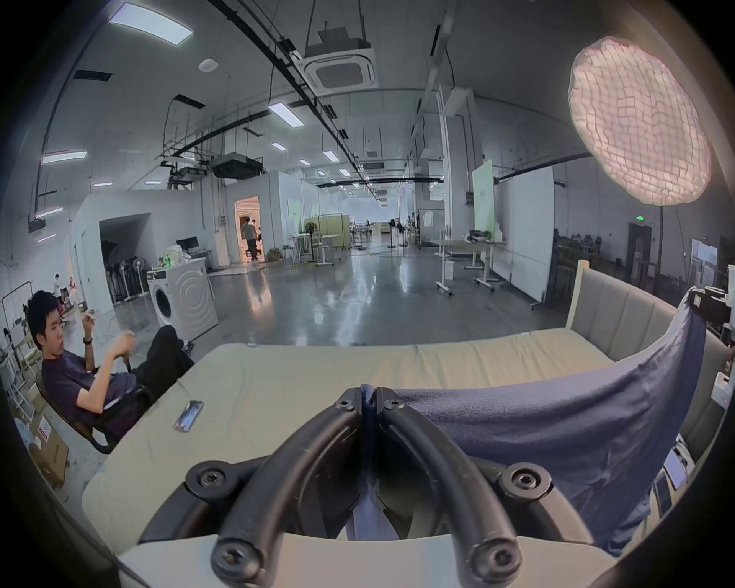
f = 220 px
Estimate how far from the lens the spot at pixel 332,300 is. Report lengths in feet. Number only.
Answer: 9.9
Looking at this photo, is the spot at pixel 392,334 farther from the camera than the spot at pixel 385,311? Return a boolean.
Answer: False
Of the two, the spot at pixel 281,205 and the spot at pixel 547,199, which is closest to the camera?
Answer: spot at pixel 547,199
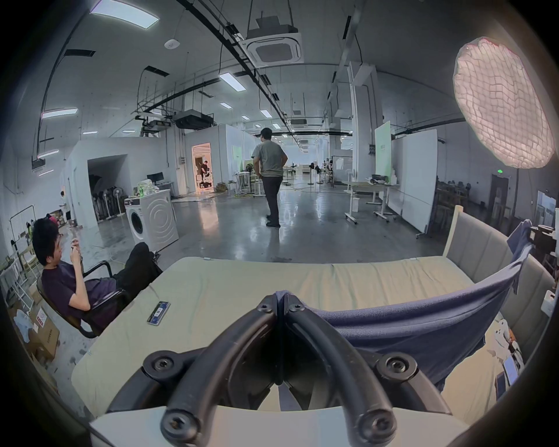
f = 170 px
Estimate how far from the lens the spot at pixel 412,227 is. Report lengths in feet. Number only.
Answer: 8.3
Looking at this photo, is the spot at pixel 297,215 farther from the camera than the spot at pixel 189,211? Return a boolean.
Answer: False
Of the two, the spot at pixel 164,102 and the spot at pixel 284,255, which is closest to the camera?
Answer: spot at pixel 284,255
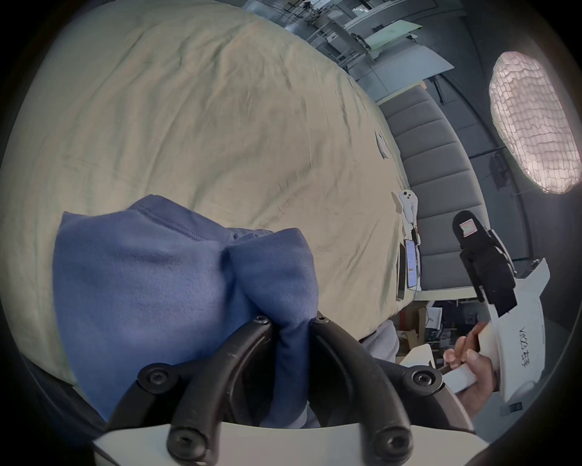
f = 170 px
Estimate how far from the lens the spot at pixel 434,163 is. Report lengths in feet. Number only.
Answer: 1.9
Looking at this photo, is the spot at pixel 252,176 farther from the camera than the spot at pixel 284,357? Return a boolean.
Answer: True
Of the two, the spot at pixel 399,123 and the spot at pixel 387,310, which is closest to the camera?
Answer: spot at pixel 387,310
